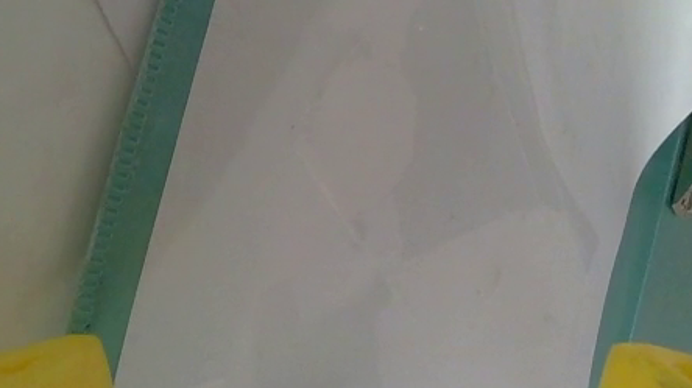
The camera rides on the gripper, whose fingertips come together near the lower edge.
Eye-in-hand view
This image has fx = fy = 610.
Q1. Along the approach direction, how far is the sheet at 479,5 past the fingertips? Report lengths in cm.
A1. 9.6

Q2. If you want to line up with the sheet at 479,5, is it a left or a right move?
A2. right

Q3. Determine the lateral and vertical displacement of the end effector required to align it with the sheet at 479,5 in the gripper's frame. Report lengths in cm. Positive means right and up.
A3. 3.1, 3.4

